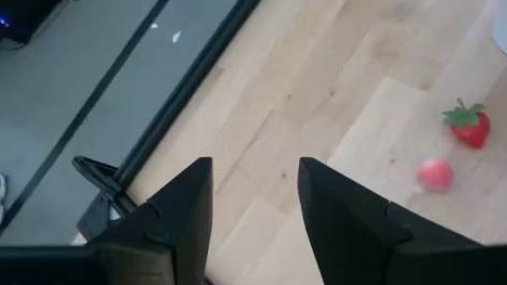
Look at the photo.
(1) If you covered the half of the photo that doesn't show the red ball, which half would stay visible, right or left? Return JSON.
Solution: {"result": "right"}
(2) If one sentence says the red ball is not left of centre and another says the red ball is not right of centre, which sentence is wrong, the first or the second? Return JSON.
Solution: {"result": "the second"}
